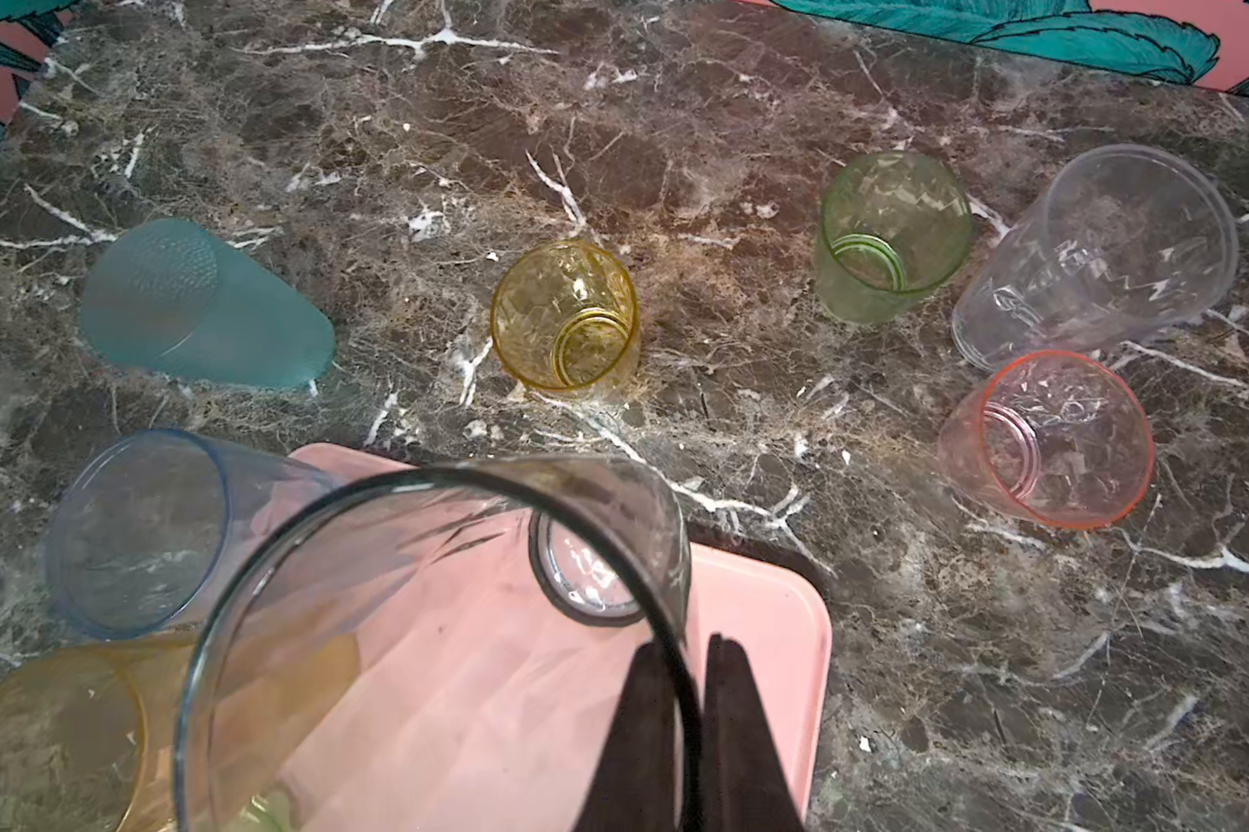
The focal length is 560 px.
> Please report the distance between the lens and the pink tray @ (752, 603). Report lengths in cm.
The pink tray @ (752, 603) appears at a camera distance of 35.2 centimetres.
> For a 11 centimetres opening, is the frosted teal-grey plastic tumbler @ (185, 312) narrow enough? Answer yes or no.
Yes.
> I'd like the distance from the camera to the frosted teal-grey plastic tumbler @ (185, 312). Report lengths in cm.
The camera sees the frosted teal-grey plastic tumbler @ (185, 312) at a depth of 30.5 centimetres.
